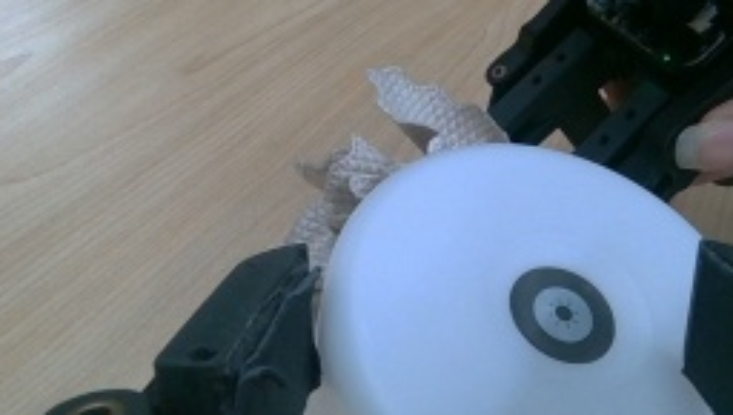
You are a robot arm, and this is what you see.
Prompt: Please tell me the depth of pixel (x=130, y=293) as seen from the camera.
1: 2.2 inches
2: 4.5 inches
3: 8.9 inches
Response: 3

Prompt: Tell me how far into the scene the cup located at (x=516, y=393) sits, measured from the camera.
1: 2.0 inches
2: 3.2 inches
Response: 2

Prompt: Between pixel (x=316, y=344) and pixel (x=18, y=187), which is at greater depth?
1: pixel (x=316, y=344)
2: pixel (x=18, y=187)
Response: 2

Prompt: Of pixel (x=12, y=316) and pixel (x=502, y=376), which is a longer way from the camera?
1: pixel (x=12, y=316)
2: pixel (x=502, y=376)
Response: 1

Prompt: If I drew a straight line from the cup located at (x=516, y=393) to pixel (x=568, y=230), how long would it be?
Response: 1.2 inches

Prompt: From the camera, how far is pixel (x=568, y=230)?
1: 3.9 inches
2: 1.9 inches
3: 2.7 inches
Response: 1

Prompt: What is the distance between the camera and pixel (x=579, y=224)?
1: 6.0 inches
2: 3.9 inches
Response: 2

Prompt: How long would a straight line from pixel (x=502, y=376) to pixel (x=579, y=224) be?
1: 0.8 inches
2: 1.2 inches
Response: 2

